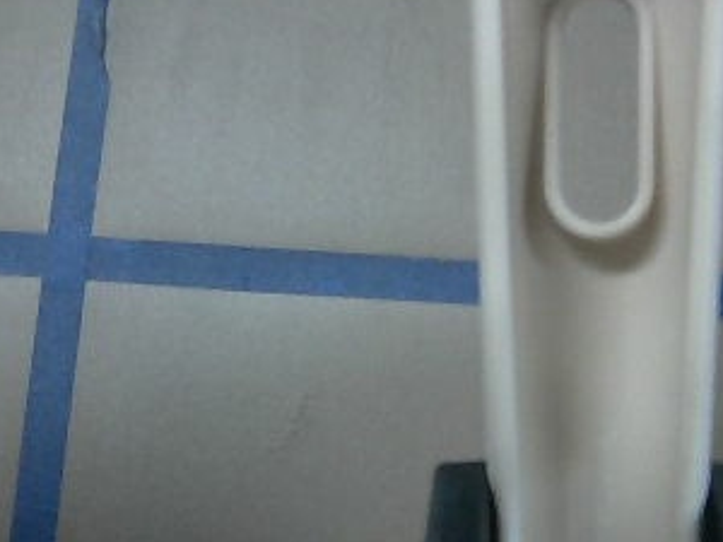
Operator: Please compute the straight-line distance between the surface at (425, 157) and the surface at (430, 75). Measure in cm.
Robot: 2.0 centimetres
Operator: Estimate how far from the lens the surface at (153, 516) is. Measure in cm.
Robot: 24.9 centimetres
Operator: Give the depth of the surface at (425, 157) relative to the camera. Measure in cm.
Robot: 25.5 centimetres
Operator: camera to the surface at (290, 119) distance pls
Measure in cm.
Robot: 26.3 centimetres
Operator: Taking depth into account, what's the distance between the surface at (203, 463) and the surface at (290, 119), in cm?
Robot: 8.0 centimetres
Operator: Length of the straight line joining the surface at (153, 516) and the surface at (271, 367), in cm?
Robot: 4.0 centimetres
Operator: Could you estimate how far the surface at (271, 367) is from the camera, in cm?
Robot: 25.1 centimetres
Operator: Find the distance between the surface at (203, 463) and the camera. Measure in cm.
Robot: 24.9 centimetres
